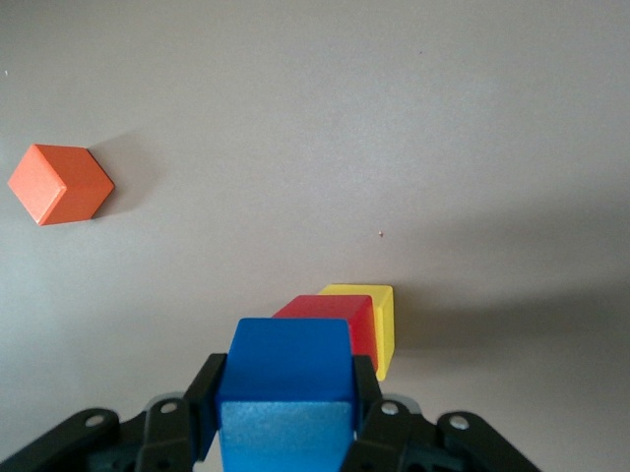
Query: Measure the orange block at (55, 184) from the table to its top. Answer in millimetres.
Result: 48 mm
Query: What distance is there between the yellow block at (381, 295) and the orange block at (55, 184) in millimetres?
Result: 274 mm
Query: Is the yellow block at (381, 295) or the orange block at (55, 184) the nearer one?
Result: The yellow block
